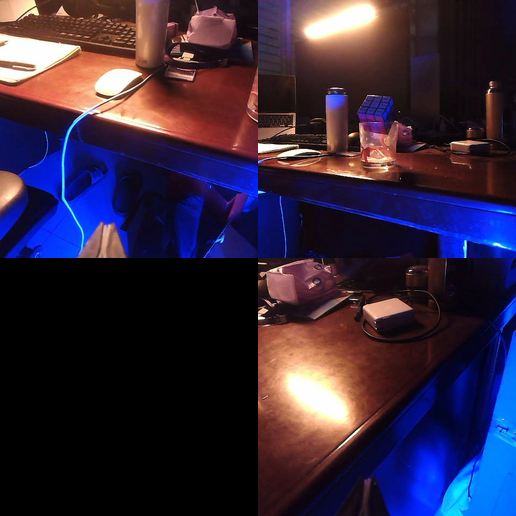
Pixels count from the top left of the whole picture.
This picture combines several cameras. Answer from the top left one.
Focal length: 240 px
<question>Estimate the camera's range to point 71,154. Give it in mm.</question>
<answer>1462 mm</answer>
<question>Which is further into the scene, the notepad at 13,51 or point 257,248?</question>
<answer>point 257,248</answer>
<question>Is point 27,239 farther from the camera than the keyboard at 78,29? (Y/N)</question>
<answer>N</answer>
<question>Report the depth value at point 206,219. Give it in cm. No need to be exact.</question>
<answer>81 cm</answer>
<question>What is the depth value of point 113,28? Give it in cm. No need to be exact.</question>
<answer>68 cm</answer>
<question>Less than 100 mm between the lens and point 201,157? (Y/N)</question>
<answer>N</answer>
